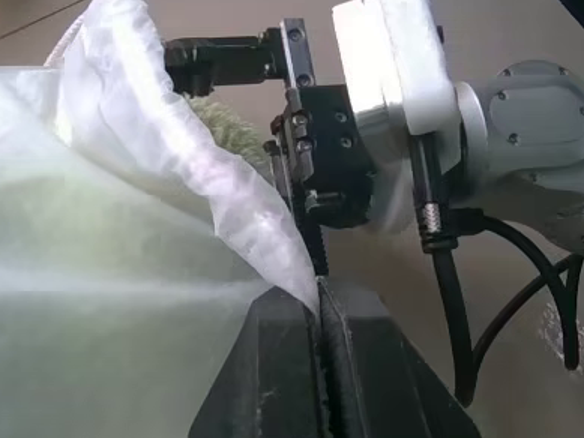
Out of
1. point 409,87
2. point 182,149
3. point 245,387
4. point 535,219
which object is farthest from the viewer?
point 535,219

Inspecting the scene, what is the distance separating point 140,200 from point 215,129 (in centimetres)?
15.8

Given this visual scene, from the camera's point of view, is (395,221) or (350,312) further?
(395,221)

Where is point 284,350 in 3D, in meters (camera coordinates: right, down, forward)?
(-0.001, 0.016, 0.072)

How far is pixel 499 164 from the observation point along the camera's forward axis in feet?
0.731

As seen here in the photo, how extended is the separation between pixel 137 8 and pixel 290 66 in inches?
3.56

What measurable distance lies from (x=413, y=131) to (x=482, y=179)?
0.171 feet

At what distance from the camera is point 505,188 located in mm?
236

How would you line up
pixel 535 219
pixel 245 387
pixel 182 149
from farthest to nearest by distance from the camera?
pixel 535 219 > pixel 182 149 > pixel 245 387

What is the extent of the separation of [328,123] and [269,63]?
0.117 ft

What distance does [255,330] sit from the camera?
0.075 metres

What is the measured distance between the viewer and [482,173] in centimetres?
22.4

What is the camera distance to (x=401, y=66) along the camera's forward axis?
0.179 metres

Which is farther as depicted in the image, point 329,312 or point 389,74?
point 389,74

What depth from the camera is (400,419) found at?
0.207 feet

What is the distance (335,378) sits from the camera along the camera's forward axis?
0.071 meters

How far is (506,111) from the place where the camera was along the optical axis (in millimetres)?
225

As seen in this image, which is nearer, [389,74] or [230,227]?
[230,227]

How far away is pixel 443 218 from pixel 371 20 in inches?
2.57

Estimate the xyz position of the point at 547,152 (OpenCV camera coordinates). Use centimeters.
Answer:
(9.4, -2.4, 22.7)

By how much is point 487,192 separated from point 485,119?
0.101 feet

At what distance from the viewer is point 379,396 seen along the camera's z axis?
6.5cm

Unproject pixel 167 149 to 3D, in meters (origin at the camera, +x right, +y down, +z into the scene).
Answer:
(-0.020, -0.011, 0.095)
